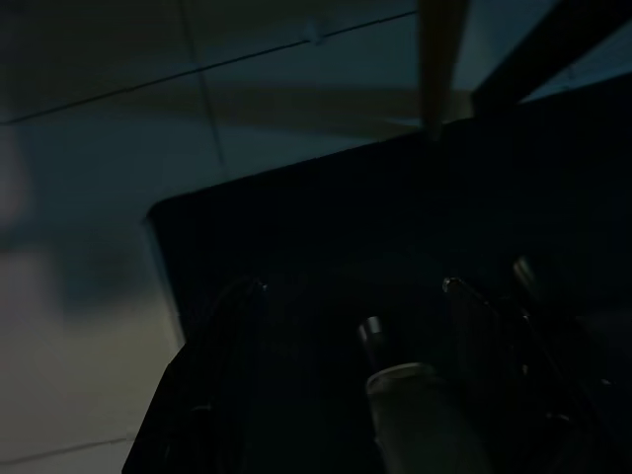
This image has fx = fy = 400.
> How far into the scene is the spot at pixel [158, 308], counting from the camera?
25.3 inches
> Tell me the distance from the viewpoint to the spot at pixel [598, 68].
24.9 inches
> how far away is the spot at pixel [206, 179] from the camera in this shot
25.7 inches
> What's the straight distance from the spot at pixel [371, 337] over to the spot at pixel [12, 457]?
24.1 inches
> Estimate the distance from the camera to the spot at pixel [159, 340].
25.3 inches
